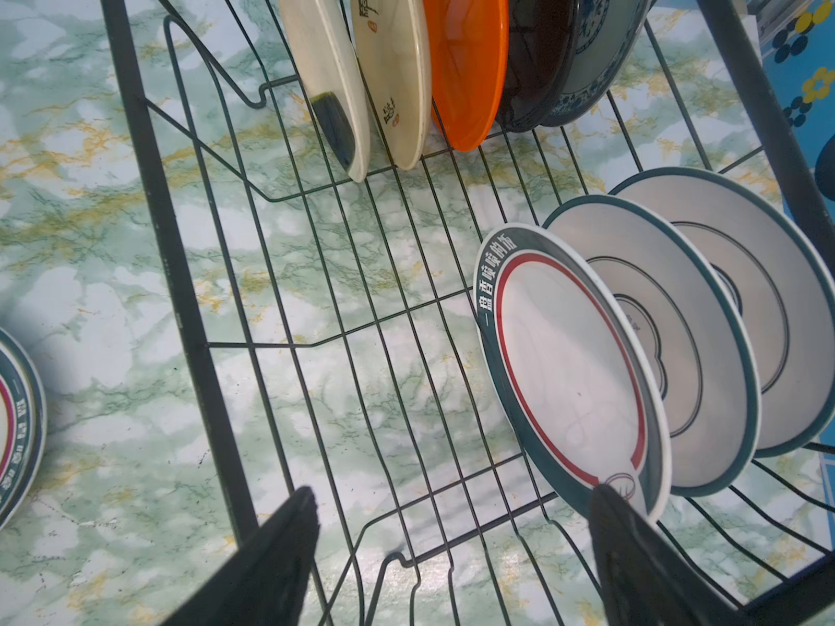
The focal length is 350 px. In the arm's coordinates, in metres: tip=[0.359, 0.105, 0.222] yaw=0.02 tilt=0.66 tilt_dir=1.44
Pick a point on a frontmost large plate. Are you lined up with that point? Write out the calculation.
Frontmost large plate: pixel (568, 368)
Going straight down, the gripper lands at: (415, 418)
Error right in the picture ≈ 0.087 m
Error up in the picture ≈ 0.038 m
Picture right, in the arm's axes = (cos(yaw), sin(yaw)) = (cos(0.02), sin(0.02)) = (1.000, 0.020)
Picture up, in the arm's axes = (-sin(yaw), cos(yaw)) = (-0.020, 1.000)
Move = error right × picture right + error up × picture up = 0.087 × (1.000, 0.020) + 0.038 × (-0.020, 1.000) = (0.086, 0.040) m
Goal = tip + move = (0.359, 0.105) + (0.086, 0.040) = (0.445, 0.145) m
Distance to move = √(0.086² + 0.040²) = 0.095 m
Lined up (within 0.02 m)? 0.095 ≥ 0.02, so no
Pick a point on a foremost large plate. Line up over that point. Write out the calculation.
Foremost large plate: pixel (662, 281)
Going straight down, the gripper lands at: (415, 418)
Error right in the picture ≈ 0.122 m
Error up in the picture ≈ 0.081 m
Picture right, in the arm's axes = (cos(yaw), sin(yaw)) = (cos(0.02), sin(0.02)) = (1.000, 0.020)
Picture up, in the arm's axes = (-sin(yaw), cos(yaw)) = (-0.020, 1.000)
Move = error right × picture right + error up × picture up = 0.122 × (1.000, 0.020) + 0.081 × (-0.020, 1.000) = (0.120, 0.083) m
Goal = tip + move = (0.359, 0.105) + (0.120, 0.083) = (0.479, 0.188) m
Distance to move = √(0.120² + 0.083²) = 0.146 m
Lined up to begin with (within 0.02 m)? 0.146 ≥ 0.02, so no
